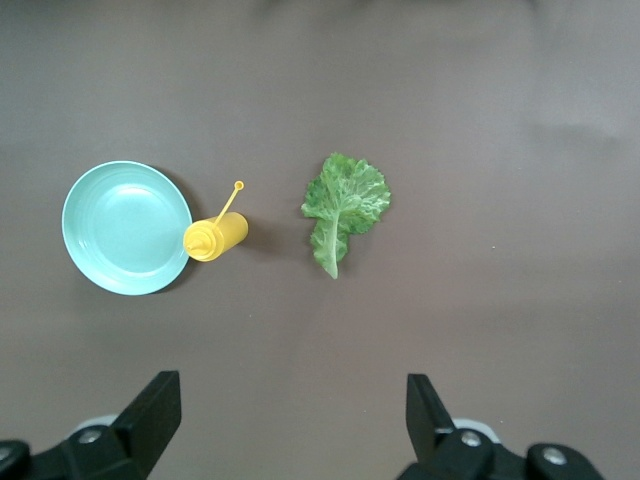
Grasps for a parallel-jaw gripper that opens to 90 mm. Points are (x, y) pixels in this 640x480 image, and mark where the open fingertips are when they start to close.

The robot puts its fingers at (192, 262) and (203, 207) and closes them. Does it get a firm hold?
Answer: Yes

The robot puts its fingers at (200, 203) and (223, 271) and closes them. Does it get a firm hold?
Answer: Yes

